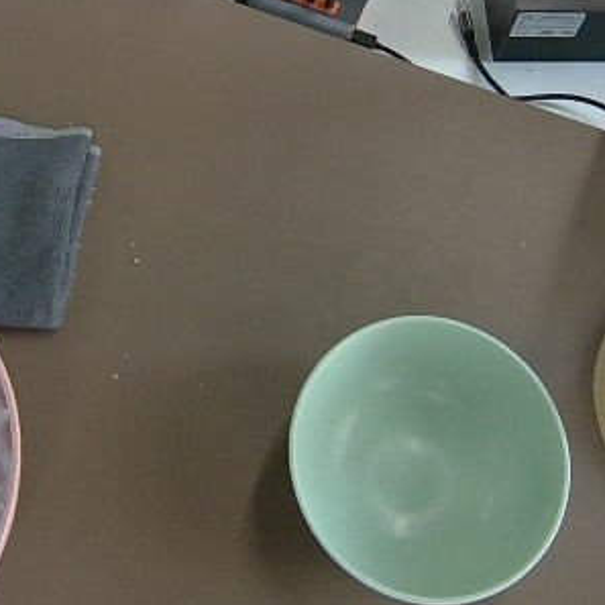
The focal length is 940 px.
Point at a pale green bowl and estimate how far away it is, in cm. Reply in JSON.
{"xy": [428, 436], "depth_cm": 49.3}
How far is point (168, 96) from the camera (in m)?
0.592
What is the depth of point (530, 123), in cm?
59.6
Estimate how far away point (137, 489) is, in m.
0.489
